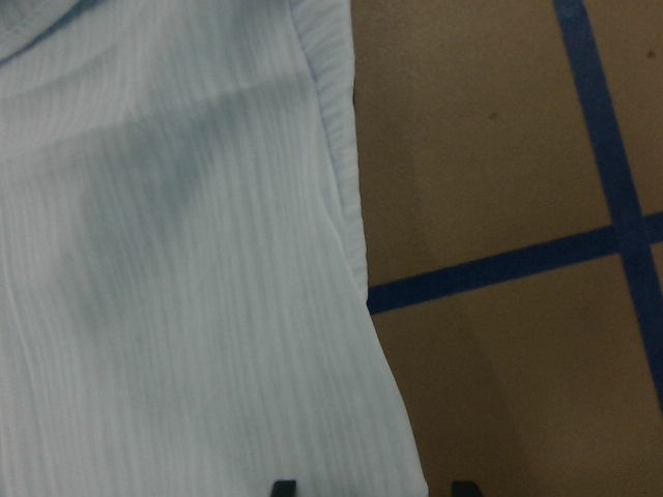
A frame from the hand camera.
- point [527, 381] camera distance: 16.6 cm.
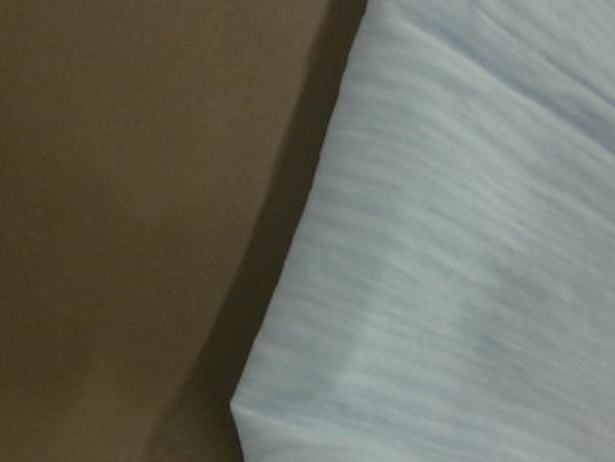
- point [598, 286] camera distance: 20.4 cm.
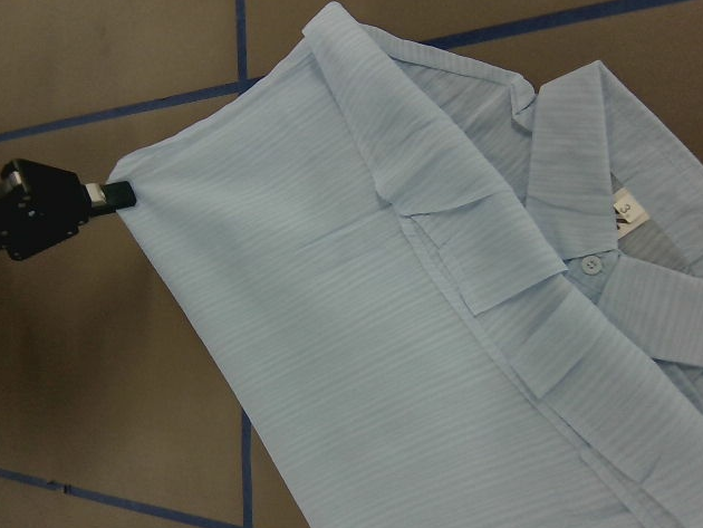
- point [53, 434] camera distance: 55.9 cm.
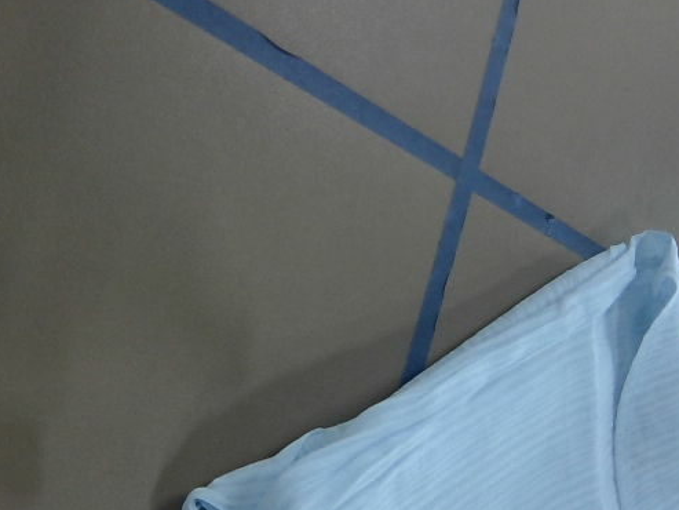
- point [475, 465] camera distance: 24.7 cm.
